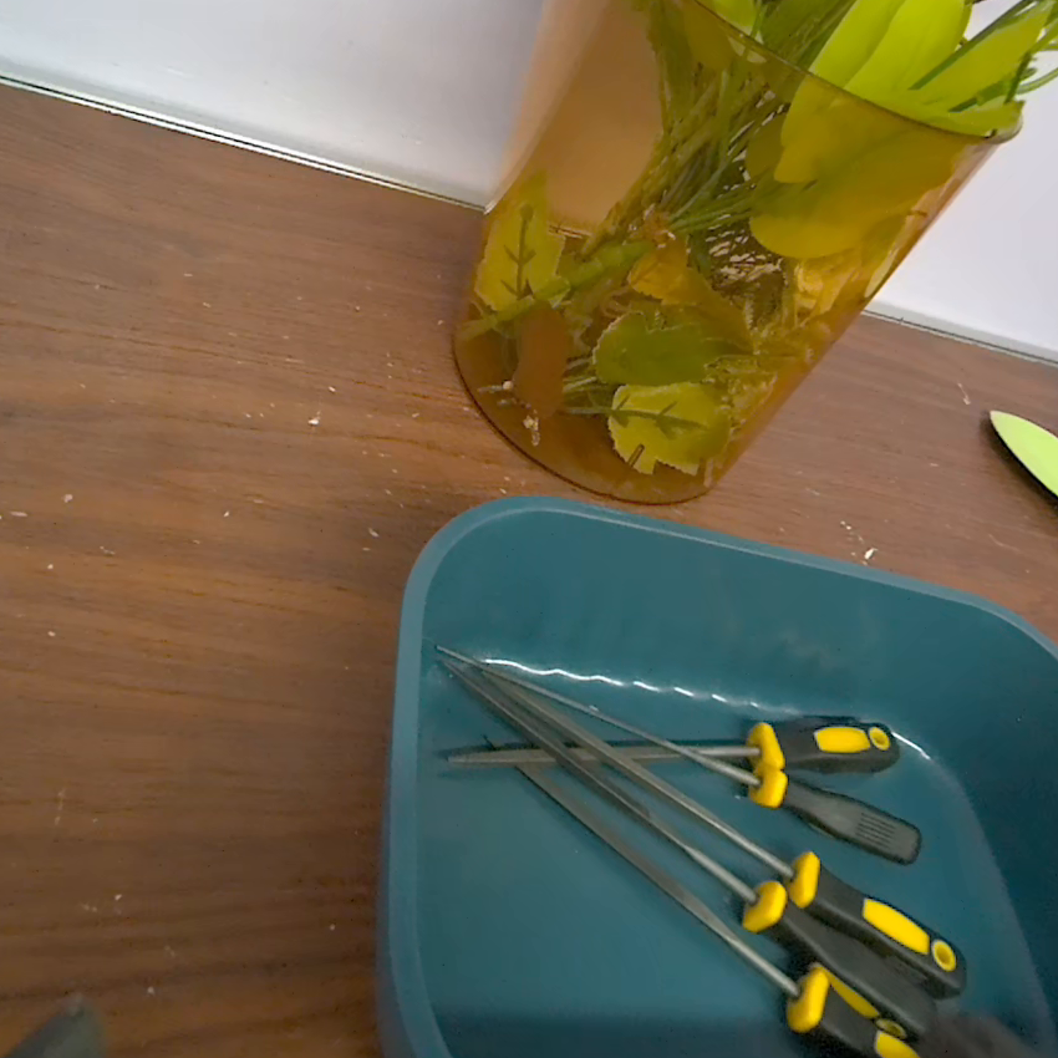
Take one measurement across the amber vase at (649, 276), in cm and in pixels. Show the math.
Actual size ~ 16.1 cm
Endpoints: (546, 466), (772, 54)
Size in pixels = sqrt((772 - 546)**2 + (466 - 54)**2) = 470 px
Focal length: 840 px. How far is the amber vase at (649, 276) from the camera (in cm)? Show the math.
Depth = focal length * actual size / size in pixels = 840 * 16.1 / 470 = 28.8 cm
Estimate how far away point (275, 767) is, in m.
0.242
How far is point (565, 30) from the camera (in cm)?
29.0
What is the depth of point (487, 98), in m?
0.440
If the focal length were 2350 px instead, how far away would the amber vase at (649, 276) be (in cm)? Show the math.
Depth = focal length * actual size / size in pixels = 2350 * 16.1 / 470 = 80.5 cm
